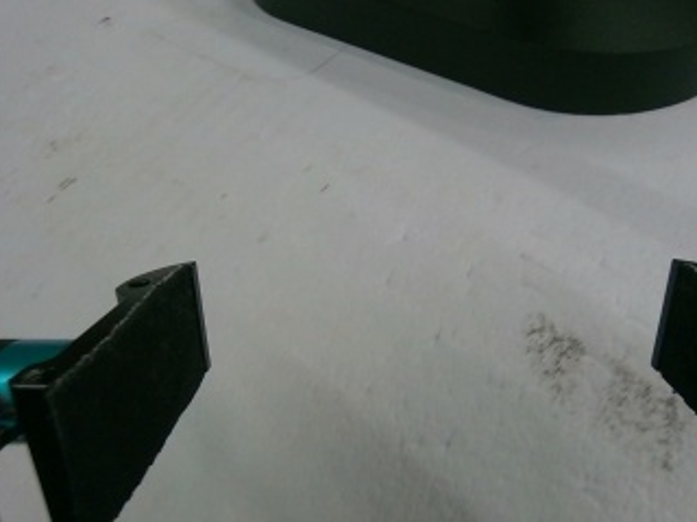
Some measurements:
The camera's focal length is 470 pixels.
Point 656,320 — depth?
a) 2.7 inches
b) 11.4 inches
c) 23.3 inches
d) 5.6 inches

d)

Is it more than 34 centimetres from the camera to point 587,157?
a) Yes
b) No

b)

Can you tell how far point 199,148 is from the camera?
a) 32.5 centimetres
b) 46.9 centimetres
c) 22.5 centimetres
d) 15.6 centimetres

c)

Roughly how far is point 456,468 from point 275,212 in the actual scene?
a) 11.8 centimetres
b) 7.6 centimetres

a)

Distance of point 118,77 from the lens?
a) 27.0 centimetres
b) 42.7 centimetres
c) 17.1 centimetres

a)

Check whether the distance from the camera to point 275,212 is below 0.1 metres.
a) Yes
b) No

b)

